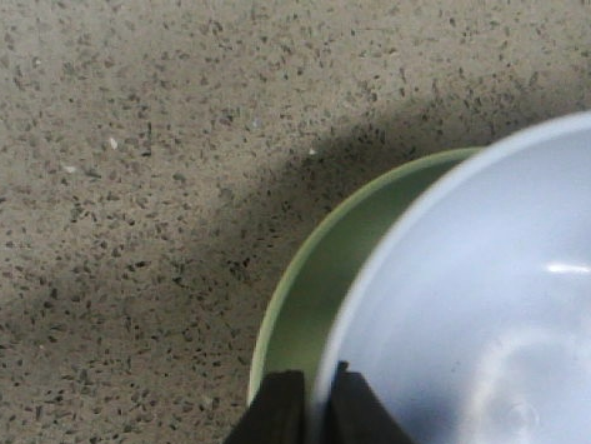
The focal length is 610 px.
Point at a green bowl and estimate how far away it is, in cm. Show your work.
Location: (312, 288)
Endpoints: (251, 398), (415, 160)
Size in the image = √((415 − 251)² + (398 − 160)²) = 289 px
Actual size ≈ 8.4 cm
Distance from the camera = focal length × actual size ÷ size in the image = 610 × 8.4 ÷ 289 = 17.7 cm
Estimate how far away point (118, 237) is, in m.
0.193
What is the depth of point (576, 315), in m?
0.164
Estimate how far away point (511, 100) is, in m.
0.225
